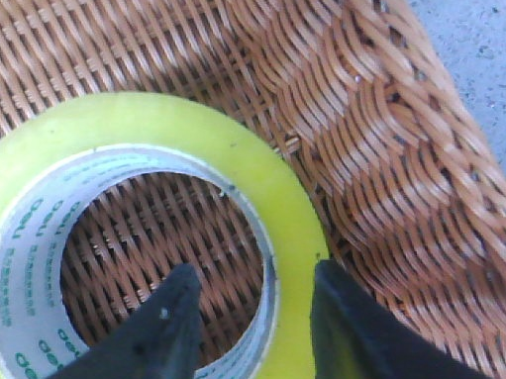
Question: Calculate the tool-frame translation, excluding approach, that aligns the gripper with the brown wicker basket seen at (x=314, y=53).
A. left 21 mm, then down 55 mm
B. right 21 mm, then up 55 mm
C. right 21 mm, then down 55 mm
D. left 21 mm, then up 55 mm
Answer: B.

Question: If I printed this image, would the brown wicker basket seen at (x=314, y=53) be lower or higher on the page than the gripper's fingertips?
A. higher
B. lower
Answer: A.

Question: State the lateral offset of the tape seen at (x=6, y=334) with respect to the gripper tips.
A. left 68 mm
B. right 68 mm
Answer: A.

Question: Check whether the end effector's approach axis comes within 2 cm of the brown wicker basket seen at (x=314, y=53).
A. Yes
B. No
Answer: B.

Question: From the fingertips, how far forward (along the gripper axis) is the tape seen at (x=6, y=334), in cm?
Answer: 1.7 cm.

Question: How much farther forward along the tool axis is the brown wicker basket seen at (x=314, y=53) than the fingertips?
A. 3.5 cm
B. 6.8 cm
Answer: B.

